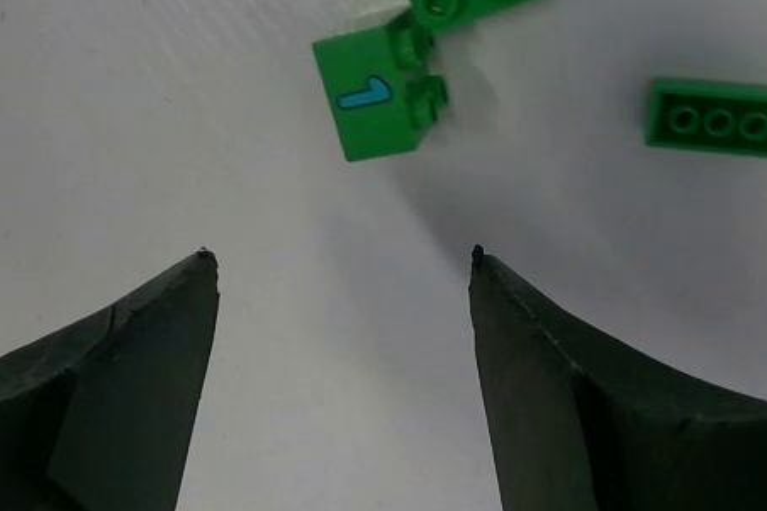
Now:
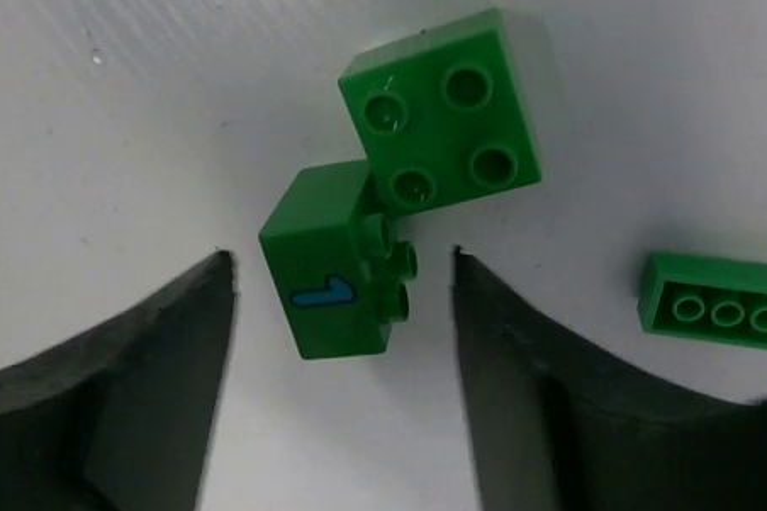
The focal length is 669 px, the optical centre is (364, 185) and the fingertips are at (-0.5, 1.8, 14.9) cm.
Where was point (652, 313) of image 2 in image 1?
[652, 126]
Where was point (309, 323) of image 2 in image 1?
[353, 124]
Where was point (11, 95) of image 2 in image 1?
out of view
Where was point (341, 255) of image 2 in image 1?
[379, 59]
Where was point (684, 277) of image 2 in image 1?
[678, 88]
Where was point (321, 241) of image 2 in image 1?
[362, 46]
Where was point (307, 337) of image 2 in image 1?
[351, 138]
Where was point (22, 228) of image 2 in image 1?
[118, 92]
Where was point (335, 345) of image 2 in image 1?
[374, 145]
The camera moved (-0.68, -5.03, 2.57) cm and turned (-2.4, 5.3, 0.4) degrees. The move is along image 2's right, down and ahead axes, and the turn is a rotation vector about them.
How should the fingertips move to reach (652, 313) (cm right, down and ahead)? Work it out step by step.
Match in image 1: (652, 126)
Lens distortion: small
Corrected for the turn = (652, 126) rotated by (2.4, -5.3, -0.4) degrees = (582, 98)
Parallax in y = 98 − 313 = -215 px
Pixels from centre = 98 − 185 = -87 px
Depth = (focal length × move down − pixels from centre × move ahead) ÷ parallax = (669 × (-5.03) − (-87) × 2.57) ÷ (-215) = (-3365.07 − (-223.59)) ÷ (-215) = -3141.48 ÷ (-215) = 14.6 cm
Right of the camera = (x − centre x) × depth ÷ focal length = (652 − 364) × 14.6 ÷ 669 = 6.3 cm
Down from the camera = (y − centre y) × depth ÷ focal length = (313 − 185) × 14.6 ÷ 669 = 2.8 cm
From the fingertips = (right, down, depth) − fingertips = (6.3, 2.8, 14.6) − (-0.5, 1.8, 14.9) = (6.8, 1.0, -0.3) cm
Would the fingertips close on that exact spot? no
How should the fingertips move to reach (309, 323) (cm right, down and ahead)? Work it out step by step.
Match in image 1: (353, 124)
Lens distortion: small
Corrected for the turn = (353, 124) rotated by (2.4, -5.3, -0.4) degrees = (290, 95)
Parallax in y = 95 − 323 = -228 px
Pixels from centre = 95 − 185 = -90 px
Depth = (focal length × move down − pixels from centre × move ahead) ÷ parallax = (669 × (-5.03) − (-90) × 2.57) ÷ (-228) = (-3365.07 − (-231.3)) ÷ (-228) = -3133.77 ÷ (-228) = 13.7 cm
Right of the camera = (x − centre x) × depth ÷ focal length = (309 − 364) × 13.7 ÷ 669 = -1.1 cm
Down from the camera = (y − centre y) × depth ÷ focal length = (323 − 185) × 13.7 ÷ 669 = 2.8 cm
From the fingertips = (right, down, depth) − fingertips = (-1.1, 2.8, 13.7) − (-0.5, 1.8, 14.9) = (-0.6, 1.0, -1.2) cm
Would the fingertips close on that exact spot? yes
